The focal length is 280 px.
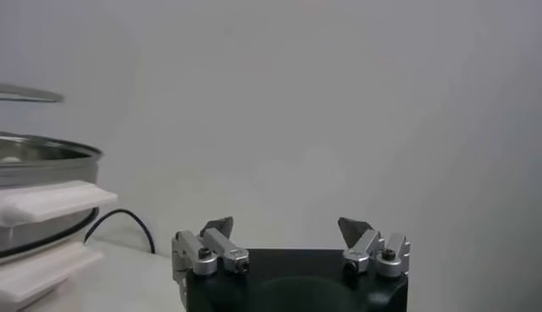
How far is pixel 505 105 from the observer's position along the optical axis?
0.431 m

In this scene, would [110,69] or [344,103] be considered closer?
[344,103]

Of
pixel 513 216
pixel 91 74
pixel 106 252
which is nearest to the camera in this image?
pixel 513 216

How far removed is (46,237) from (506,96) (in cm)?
61.1

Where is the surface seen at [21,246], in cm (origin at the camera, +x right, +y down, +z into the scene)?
(-19.3, 6.8, 21.1)

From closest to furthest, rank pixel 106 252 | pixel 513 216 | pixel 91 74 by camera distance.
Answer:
pixel 513 216, pixel 106 252, pixel 91 74

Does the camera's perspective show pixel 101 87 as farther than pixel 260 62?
Yes

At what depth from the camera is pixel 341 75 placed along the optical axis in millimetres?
486

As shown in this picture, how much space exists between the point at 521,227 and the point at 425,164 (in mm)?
169

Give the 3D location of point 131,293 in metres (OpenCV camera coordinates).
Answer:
(-0.220, 0.210, 0.424)

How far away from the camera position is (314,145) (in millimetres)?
502

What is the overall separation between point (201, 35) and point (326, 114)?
28.9 cm

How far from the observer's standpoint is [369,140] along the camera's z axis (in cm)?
47.9

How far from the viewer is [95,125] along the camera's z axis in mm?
588

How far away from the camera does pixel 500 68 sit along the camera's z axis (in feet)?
1.413

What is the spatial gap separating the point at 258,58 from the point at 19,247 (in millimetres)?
430

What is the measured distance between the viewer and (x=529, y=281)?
0.432 metres

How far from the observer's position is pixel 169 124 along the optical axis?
0.556 m

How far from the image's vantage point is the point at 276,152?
0.516 m

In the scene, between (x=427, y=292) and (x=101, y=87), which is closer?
(x=427, y=292)

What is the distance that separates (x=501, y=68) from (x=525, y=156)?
0.142 metres

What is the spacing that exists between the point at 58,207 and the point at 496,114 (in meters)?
0.569

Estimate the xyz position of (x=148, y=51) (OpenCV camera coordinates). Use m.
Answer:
(-0.255, -0.215, 0.560)
